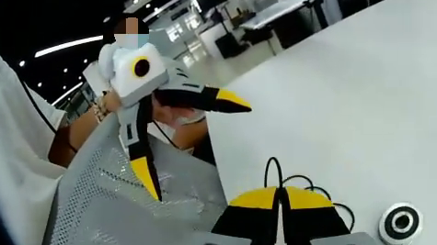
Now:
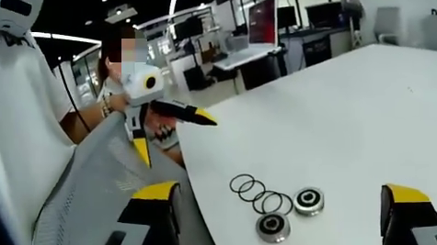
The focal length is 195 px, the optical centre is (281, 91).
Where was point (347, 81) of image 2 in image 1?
[405, 28]
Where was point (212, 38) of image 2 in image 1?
[239, 4]
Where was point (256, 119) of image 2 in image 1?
[303, 87]
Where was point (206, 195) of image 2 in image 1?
hidden
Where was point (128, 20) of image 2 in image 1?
[148, 5]
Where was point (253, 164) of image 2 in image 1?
[309, 159]
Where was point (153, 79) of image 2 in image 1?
[145, 63]
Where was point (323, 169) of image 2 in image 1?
[412, 162]
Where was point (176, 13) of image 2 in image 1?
out of view
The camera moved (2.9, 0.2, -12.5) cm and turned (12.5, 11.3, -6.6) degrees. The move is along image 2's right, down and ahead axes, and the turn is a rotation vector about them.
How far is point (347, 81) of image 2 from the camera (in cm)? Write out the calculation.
In image 1: (405, 28)
Lens distortion: too large to triangulate
Depth ~ 62.9 cm
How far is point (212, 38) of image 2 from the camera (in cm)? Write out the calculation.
In image 1: (239, 4)
Lens distortion: too large to triangulate
Depth ~ 471.7 cm
